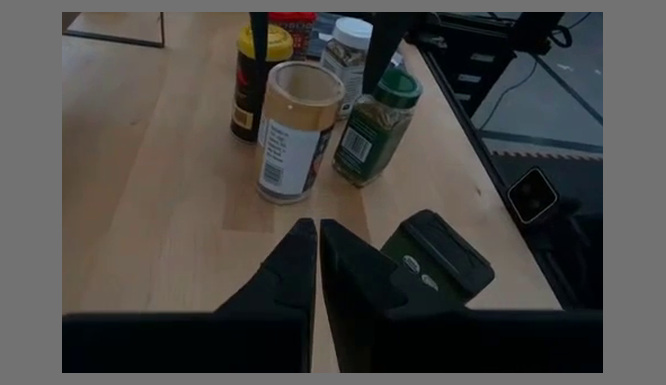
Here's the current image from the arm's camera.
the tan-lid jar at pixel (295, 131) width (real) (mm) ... 54
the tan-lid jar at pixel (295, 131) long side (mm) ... 120
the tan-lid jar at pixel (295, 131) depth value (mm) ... 267
